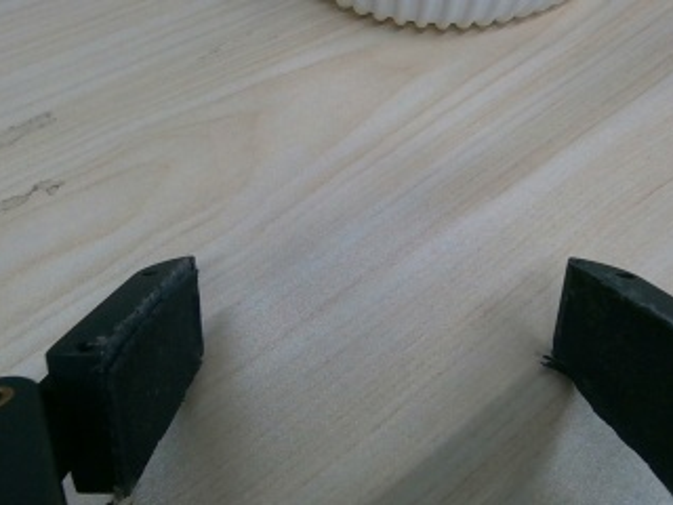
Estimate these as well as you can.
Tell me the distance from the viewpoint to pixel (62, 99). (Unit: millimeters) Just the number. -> 145
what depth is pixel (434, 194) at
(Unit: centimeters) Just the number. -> 12.8
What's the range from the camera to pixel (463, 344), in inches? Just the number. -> 4.3
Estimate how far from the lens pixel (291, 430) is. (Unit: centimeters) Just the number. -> 10.0
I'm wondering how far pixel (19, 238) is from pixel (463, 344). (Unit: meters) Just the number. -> 0.119
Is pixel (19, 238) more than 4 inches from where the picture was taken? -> yes
